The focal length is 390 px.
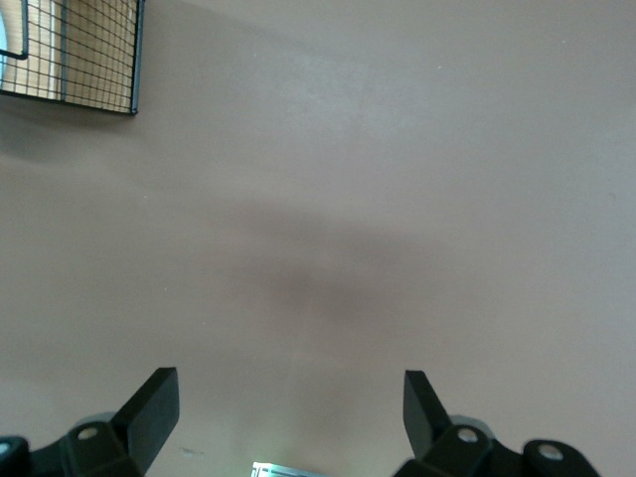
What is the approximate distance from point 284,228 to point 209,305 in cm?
16.8

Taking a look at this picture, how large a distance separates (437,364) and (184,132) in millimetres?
508

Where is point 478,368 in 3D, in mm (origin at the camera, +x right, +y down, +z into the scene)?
(249, 202, 602)

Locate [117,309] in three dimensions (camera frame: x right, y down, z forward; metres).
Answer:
(-0.311, 0.107, 0.585)

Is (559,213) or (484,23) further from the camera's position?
(559,213)

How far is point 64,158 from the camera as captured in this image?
1.740 ft

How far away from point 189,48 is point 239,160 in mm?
155

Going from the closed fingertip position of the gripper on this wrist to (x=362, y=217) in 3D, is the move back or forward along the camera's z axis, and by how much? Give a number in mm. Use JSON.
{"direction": "forward", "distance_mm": 380}

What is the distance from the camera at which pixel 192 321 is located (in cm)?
58.8

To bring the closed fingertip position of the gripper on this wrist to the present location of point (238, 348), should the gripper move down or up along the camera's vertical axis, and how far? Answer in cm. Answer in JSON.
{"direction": "down", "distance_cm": 10.9}

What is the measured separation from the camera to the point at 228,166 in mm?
530

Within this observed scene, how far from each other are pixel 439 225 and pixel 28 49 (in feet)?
1.607

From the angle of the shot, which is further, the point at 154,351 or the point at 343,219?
the point at 154,351

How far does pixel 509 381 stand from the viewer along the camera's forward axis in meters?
0.607

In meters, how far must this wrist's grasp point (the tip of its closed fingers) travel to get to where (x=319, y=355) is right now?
0.452

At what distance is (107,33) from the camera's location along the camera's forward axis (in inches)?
16.49

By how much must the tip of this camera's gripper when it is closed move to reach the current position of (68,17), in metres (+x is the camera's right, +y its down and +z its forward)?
(-0.226, -0.269, 0.194)

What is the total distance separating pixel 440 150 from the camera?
52.0 cm

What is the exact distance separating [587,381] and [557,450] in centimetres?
65.1

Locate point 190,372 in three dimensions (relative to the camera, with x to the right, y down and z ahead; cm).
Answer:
(-20.8, 21.1, 61.1)

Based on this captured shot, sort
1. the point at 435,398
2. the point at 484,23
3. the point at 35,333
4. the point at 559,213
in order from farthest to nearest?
the point at 35,333, the point at 559,213, the point at 484,23, the point at 435,398

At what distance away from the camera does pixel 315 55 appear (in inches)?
19.41

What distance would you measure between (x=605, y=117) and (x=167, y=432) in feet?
2.021

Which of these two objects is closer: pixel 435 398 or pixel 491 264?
pixel 435 398

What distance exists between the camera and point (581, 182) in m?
0.528

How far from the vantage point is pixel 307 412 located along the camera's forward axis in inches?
24.68

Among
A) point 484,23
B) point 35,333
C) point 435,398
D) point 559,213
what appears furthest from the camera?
point 35,333
